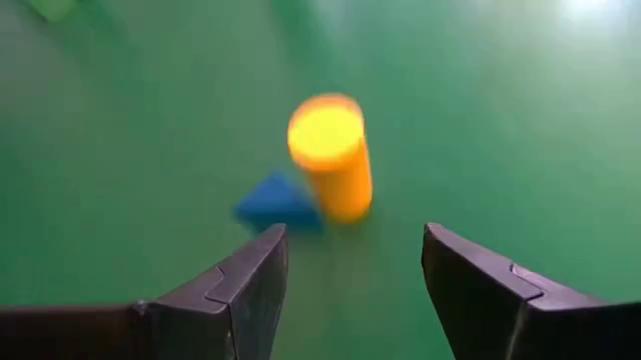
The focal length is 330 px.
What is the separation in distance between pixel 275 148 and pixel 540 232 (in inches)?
5.80

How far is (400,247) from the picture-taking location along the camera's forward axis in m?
0.161

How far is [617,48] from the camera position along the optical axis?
186 mm

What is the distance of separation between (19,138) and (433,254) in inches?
12.28

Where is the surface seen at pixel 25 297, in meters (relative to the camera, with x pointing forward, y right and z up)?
(0.188, -0.176, -0.069)

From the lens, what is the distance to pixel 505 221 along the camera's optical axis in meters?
0.157

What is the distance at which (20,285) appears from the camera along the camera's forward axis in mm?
192

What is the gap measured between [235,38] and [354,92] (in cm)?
11.1

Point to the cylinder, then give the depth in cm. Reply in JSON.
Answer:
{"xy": [331, 155], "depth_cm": 12.0}

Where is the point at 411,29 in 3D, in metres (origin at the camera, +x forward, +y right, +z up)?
(0.220, 0.057, 0.103)

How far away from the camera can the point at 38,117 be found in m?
0.252

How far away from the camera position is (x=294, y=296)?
16.0cm

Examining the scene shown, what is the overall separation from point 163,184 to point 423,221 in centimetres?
15.8

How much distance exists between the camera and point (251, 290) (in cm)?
6.9

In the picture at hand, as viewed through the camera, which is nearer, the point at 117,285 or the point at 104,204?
the point at 117,285

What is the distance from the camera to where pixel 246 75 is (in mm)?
230

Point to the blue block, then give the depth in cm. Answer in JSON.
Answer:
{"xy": [275, 200], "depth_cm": 15.2}

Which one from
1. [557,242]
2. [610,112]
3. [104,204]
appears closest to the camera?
[557,242]

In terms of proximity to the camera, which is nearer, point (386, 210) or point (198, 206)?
point (386, 210)
